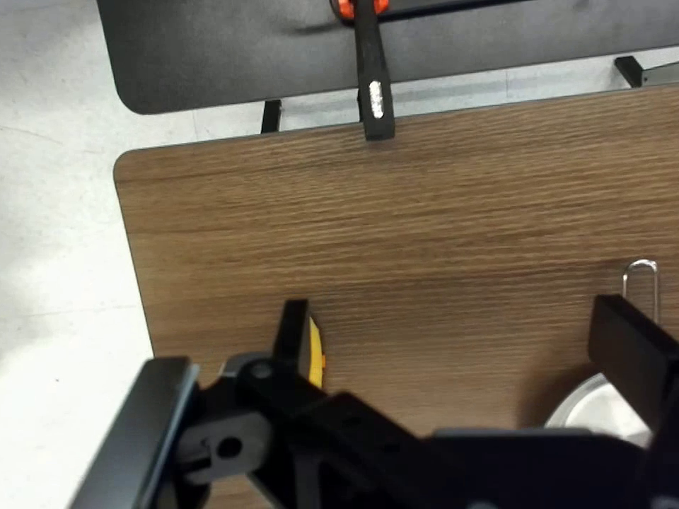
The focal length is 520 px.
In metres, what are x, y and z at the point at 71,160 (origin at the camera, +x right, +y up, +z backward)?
(-0.537, 0.190, -1.074)

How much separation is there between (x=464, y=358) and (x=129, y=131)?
90.2 centimetres

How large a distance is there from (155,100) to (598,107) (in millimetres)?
272

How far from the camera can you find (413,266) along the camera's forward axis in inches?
13.61

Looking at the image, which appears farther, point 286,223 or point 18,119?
point 18,119

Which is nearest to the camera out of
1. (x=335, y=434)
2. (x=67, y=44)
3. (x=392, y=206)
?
(x=335, y=434)

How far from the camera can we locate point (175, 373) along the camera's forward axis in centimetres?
11.3

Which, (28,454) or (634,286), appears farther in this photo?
(28,454)

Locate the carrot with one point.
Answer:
[315, 357]

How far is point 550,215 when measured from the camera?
32.8cm

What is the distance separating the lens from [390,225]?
33.9 centimetres

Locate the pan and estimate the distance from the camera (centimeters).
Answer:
(585, 410), 34.7 centimeters

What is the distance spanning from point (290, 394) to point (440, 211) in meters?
0.245

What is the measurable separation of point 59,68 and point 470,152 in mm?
986

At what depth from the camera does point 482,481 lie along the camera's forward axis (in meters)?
0.075

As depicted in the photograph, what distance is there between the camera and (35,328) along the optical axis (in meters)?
1.191

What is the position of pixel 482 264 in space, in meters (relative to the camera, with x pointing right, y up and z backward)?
(0.095, -0.007, -0.341)

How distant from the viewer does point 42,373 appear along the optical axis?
4.008 feet

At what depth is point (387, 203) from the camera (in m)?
0.336
